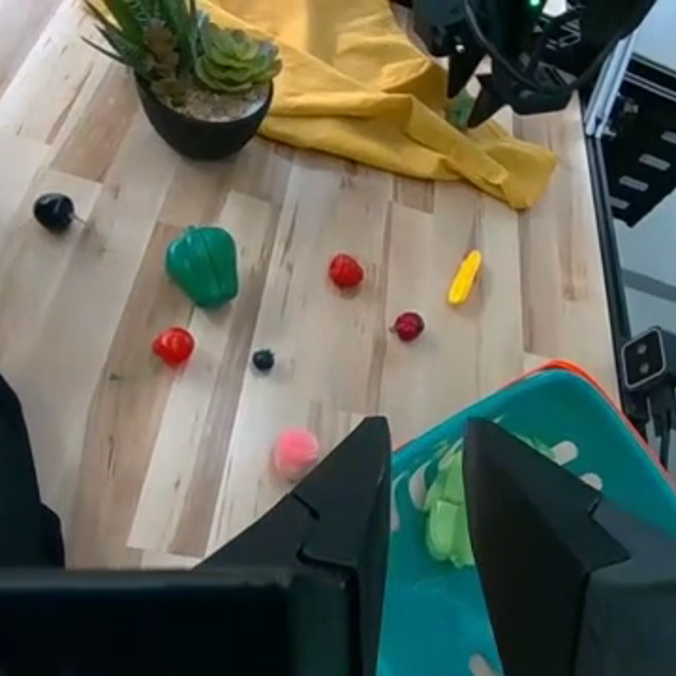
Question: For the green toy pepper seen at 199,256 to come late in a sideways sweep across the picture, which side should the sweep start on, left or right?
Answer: right

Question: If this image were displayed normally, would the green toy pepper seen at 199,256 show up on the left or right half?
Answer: left

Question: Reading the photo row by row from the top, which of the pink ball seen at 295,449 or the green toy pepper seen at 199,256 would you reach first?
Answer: the green toy pepper

